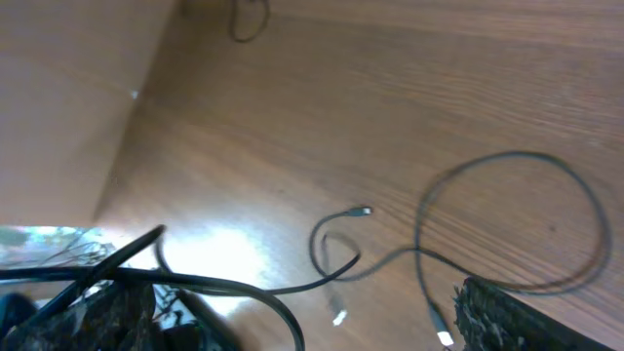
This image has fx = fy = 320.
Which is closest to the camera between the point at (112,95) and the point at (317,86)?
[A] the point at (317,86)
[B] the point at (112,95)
A
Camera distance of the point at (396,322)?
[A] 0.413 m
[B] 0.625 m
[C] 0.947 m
A
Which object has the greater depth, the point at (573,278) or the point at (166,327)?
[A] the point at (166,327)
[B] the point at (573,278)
A
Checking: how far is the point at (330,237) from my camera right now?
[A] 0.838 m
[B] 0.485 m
B
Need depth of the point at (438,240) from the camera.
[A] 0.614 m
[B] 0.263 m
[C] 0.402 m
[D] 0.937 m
C
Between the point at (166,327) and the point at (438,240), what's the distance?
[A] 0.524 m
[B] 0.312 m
A
